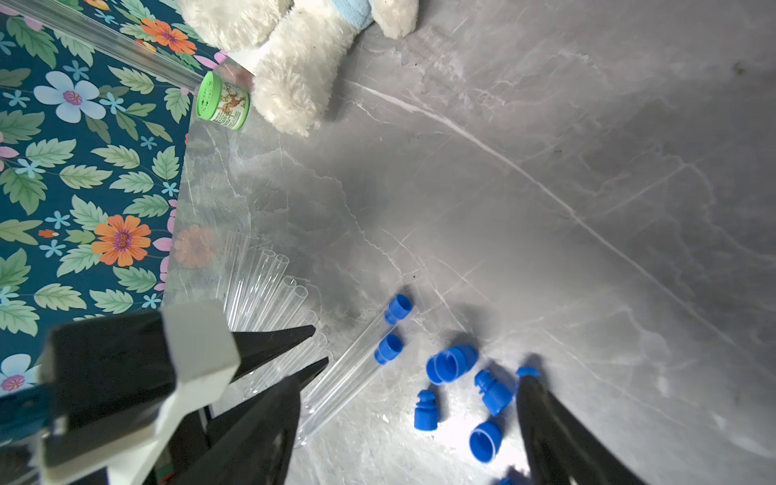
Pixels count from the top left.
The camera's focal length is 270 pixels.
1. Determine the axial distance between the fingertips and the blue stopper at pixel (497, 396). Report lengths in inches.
1.5 inches
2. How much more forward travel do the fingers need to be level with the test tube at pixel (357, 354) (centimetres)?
10.4 centimetres
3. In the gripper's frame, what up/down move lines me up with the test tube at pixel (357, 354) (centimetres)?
10.1 centimetres down
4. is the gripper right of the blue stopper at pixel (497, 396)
no
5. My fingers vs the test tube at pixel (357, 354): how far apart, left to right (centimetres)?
3.9 centimetres to the left
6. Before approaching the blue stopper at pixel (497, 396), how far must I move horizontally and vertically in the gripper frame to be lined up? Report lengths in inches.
2.1 inches to the right and 2.2 inches down
